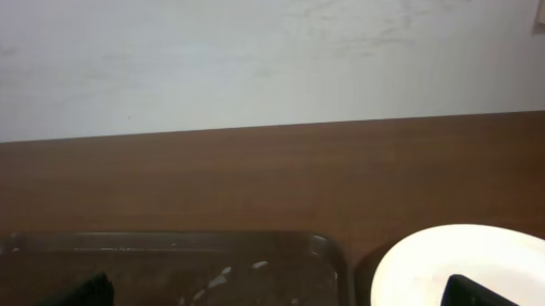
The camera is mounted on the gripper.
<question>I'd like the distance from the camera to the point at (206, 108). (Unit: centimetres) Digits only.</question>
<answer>64.5</answer>
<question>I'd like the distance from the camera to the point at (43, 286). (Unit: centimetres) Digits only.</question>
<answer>33.8</answer>
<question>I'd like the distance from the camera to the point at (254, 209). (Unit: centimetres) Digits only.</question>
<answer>42.3</answer>
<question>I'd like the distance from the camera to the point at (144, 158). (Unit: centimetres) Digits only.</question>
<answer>58.4</answer>
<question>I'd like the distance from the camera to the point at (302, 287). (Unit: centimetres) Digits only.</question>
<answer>30.3</answer>
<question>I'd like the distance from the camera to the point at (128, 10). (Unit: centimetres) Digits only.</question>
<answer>57.6</answer>
